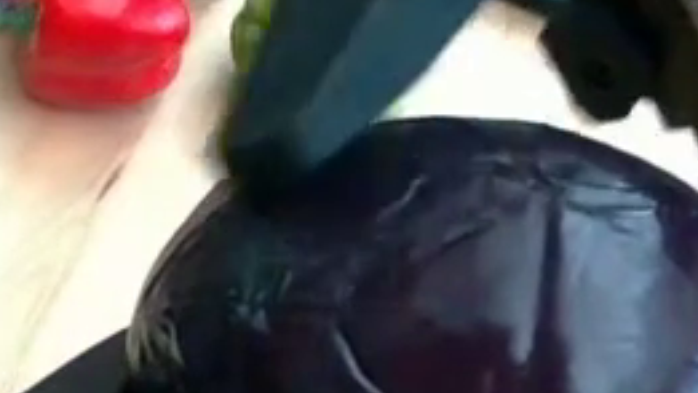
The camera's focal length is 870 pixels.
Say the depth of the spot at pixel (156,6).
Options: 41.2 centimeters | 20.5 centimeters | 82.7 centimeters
41.2 centimeters

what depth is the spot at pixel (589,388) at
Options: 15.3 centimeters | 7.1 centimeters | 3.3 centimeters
7.1 centimeters

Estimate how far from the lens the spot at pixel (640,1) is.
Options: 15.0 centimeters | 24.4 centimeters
15.0 centimeters

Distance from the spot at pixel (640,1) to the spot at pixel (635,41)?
0.8 centimeters

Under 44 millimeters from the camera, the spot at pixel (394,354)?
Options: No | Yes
No

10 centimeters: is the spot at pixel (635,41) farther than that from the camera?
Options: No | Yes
Yes

